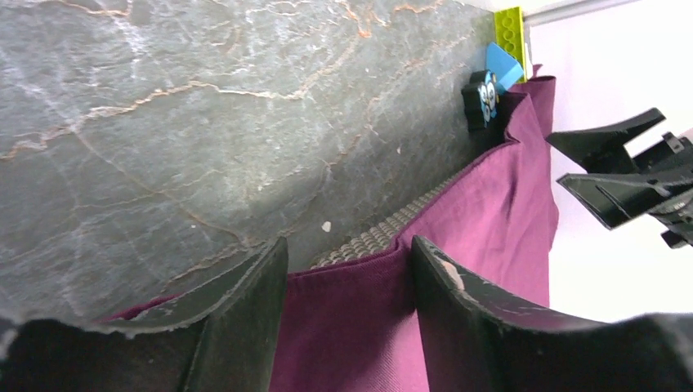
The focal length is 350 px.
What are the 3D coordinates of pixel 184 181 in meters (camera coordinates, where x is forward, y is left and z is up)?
(0.140, 0.067, 0.006)

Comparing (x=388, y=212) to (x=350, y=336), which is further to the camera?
(x=388, y=212)

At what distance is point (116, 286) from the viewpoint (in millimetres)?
121

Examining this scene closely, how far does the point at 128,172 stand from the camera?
124mm

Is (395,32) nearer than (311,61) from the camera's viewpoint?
No

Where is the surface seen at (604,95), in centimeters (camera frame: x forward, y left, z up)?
(64.4, -46.5, 18.8)

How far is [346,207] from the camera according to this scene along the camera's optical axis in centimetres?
22.2

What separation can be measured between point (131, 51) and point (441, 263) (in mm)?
128

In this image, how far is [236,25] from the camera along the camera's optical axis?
156 mm

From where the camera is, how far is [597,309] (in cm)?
77.0

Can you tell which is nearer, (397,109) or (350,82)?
(350,82)

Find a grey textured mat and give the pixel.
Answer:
(385, 233)

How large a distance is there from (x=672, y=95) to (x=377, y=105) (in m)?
0.635

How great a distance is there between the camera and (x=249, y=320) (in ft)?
0.298

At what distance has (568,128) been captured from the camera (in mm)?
695

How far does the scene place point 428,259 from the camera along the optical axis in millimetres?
112

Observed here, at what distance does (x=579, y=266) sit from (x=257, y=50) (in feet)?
2.741

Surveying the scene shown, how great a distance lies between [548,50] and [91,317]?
795 mm
